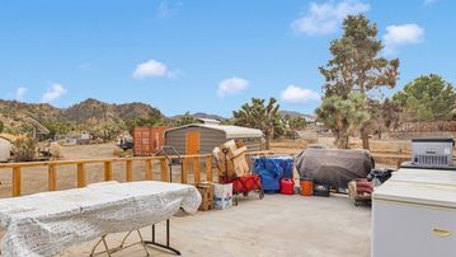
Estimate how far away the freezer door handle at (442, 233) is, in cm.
208.6
